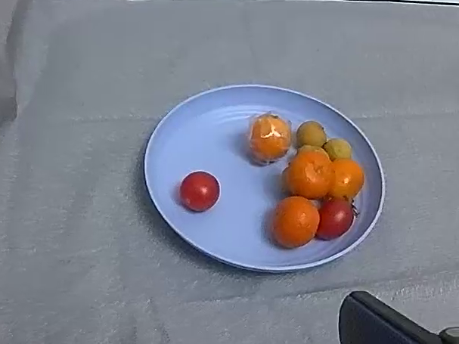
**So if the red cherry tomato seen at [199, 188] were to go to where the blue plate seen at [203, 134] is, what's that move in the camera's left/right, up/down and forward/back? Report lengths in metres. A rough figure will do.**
0.01 to the right / 0.04 up / 0.06 forward

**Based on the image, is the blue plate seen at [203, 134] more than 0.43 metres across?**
Nope

